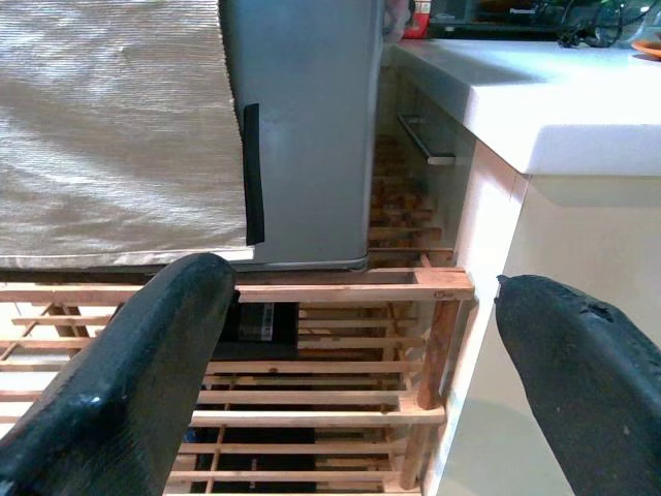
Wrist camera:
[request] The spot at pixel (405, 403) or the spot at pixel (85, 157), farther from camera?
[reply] spot at pixel (405, 403)
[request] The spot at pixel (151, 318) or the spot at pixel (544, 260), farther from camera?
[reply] spot at pixel (544, 260)
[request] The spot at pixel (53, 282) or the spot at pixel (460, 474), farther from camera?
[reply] spot at pixel (460, 474)
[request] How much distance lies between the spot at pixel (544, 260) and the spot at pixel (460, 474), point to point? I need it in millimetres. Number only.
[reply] 330
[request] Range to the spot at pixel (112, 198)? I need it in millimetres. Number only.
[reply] 324
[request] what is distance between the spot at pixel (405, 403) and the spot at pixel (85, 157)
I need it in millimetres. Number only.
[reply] 420
